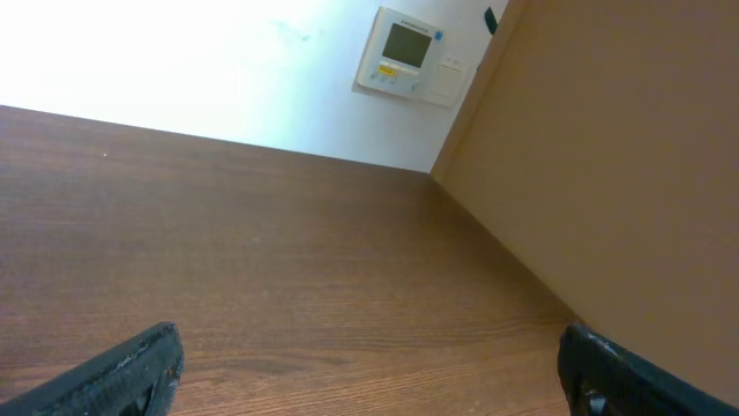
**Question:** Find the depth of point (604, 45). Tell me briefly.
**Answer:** Approximately 52.9 centimetres.

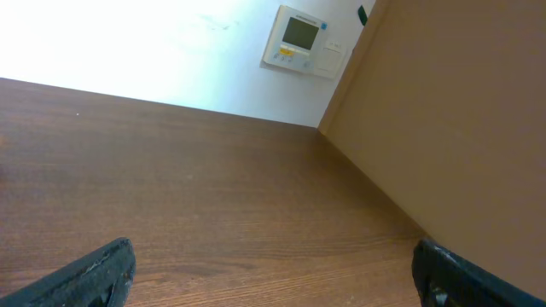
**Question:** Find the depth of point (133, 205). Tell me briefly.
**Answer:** Approximately 32.6 centimetres.

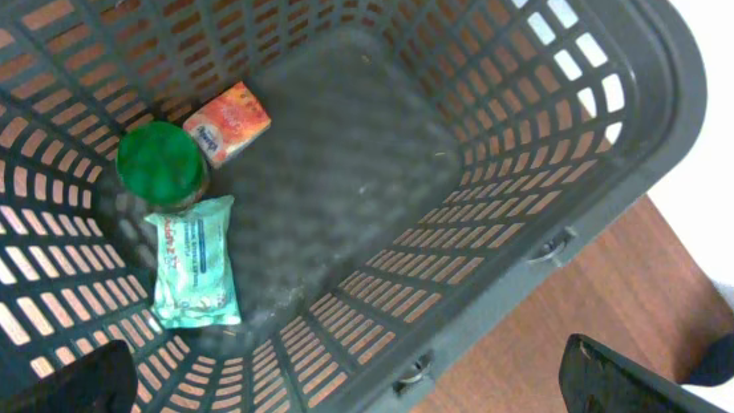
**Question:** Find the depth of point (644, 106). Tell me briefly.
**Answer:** Approximately 28.7 centimetres.

